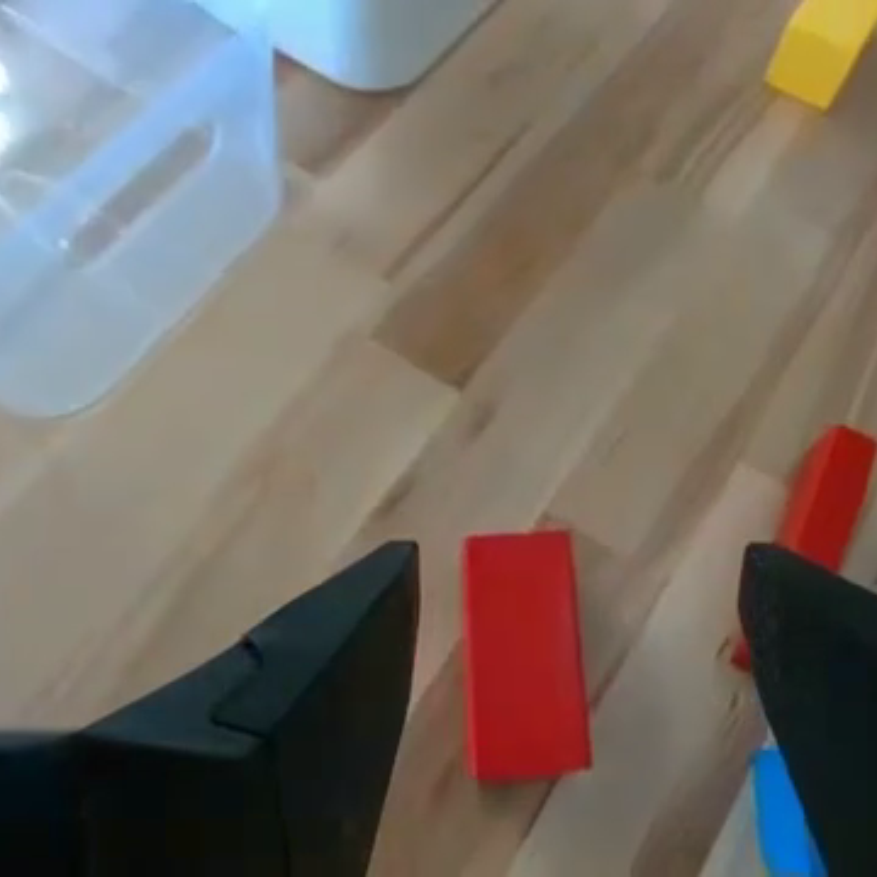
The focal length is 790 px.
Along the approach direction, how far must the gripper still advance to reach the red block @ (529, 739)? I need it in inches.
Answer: Around 2.3 in to go.
